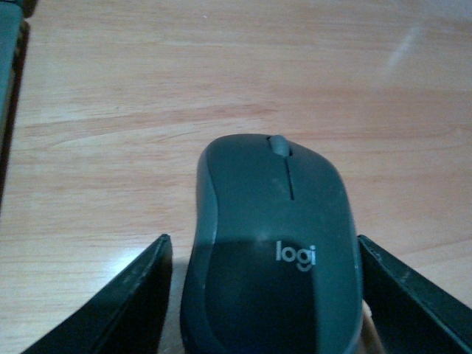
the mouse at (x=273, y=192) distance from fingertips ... 2 cm
